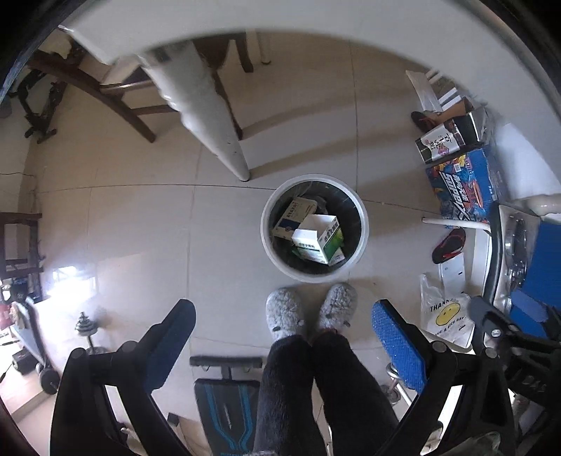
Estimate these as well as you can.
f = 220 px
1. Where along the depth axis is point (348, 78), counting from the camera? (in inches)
roughly 28.7 in
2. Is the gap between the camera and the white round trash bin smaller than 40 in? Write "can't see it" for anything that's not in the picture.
yes
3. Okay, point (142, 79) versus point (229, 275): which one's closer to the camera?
point (142, 79)
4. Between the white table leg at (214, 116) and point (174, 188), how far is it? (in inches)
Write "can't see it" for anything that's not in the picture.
roughly 21.5 in
